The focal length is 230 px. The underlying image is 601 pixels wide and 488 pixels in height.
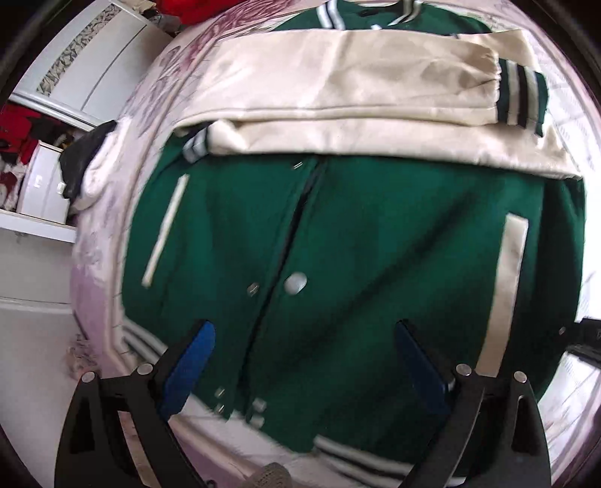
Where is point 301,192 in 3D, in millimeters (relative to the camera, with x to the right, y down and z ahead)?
(2, -53, 190)

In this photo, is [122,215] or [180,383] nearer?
[180,383]

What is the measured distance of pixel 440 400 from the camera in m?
0.06

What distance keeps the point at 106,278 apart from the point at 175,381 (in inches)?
19.28

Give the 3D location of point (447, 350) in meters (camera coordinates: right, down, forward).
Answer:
(0.104, 0.067, 0.126)

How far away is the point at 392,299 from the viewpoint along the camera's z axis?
0.489 ft

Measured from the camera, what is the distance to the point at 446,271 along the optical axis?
5.37 inches

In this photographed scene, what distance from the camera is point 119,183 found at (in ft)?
1.46

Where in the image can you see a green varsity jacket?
(376, 240)

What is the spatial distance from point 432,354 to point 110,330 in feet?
1.75

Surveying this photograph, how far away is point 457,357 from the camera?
4.77 inches

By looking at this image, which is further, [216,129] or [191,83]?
[191,83]

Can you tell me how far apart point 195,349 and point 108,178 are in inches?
29.74

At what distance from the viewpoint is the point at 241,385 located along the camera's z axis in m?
0.19

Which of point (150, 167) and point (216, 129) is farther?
point (150, 167)

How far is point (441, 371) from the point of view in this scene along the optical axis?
0.07 m

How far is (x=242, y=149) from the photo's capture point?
213 mm

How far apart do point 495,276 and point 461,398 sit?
0.12 m
